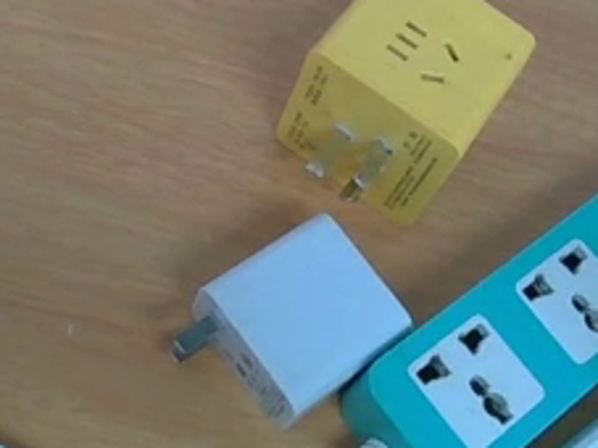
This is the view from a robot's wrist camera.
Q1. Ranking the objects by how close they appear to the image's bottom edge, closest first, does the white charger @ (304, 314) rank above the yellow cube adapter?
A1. yes

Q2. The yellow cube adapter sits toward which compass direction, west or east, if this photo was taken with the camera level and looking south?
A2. west

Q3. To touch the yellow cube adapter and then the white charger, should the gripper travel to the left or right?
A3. left

